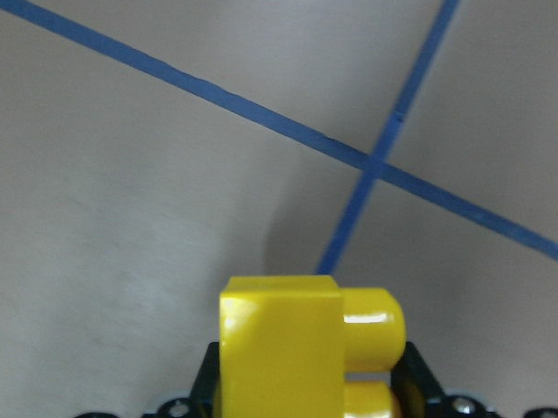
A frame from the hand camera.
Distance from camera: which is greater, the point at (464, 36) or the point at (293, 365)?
the point at (464, 36)

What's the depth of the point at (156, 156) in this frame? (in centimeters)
around 23.1 cm

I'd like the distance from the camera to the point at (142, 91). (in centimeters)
around 23.0 cm

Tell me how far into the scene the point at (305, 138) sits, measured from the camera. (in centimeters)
around 23.9 cm

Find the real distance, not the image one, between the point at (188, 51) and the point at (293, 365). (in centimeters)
around 18.0 cm

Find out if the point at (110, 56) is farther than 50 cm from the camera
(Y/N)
N

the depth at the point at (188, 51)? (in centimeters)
around 23.3 cm

